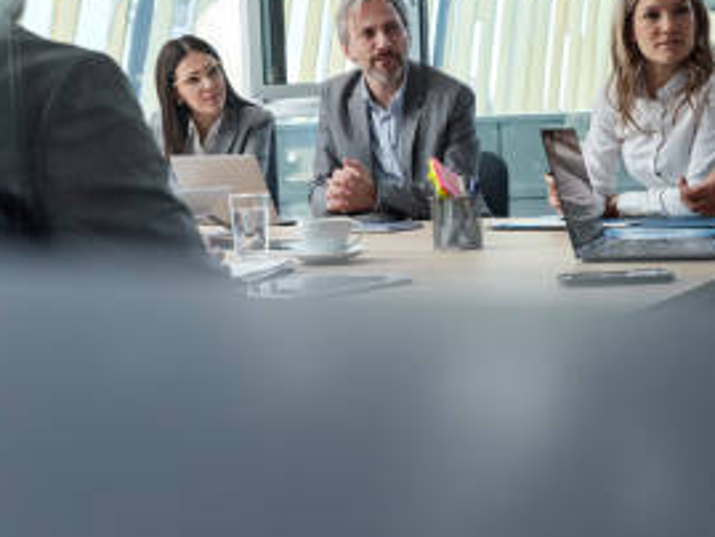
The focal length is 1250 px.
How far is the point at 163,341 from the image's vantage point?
49 cm

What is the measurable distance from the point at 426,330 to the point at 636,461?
88 millimetres

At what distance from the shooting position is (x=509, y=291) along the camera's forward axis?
18.4 inches

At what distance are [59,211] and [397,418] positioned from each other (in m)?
0.32

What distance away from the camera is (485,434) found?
405mm

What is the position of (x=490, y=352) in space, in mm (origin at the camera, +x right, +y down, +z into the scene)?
(44, 28, 414)

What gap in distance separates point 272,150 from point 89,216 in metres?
3.32

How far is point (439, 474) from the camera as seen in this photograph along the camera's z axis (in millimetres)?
403

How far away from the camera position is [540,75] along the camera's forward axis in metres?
5.78

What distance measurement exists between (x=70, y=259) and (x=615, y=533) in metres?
0.32

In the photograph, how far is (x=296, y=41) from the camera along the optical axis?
14.0 ft

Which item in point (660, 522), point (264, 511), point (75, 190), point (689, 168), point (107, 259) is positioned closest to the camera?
point (660, 522)

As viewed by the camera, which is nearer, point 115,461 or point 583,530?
point 583,530

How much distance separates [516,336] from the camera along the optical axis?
41 centimetres

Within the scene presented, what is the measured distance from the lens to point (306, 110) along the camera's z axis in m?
5.56

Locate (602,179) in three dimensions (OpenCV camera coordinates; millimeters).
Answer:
(644, -234, 3255)

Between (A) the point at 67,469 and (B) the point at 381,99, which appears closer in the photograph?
(A) the point at 67,469

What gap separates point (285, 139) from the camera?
4904mm

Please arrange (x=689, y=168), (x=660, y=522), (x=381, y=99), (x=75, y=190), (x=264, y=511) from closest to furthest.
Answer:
(x=660, y=522), (x=264, y=511), (x=75, y=190), (x=689, y=168), (x=381, y=99)

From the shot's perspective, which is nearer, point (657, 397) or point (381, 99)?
point (657, 397)

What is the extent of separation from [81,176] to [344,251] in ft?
4.59

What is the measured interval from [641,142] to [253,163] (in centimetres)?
119

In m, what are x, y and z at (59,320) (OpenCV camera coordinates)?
(-0.12, 0.02, 0.53)
